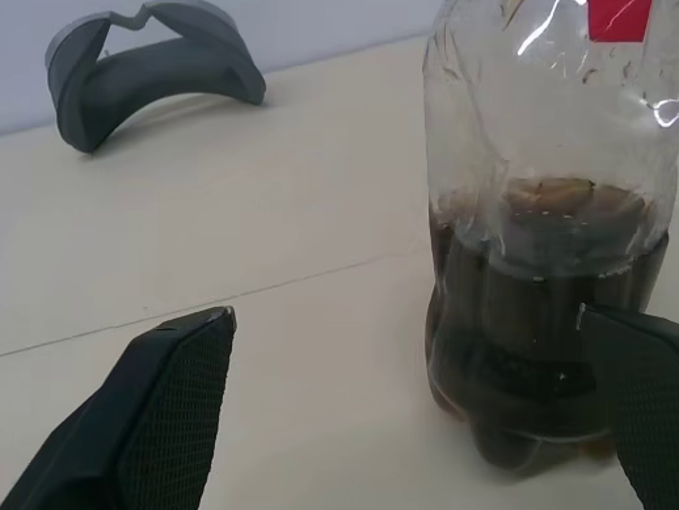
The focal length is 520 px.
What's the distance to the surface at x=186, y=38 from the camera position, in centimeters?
41.1 centimeters.
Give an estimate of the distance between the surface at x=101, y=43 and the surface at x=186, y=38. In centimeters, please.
6.2 centimeters.
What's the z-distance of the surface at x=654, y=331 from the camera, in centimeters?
7.4 centimeters.
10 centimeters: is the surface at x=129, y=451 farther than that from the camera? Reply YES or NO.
NO.
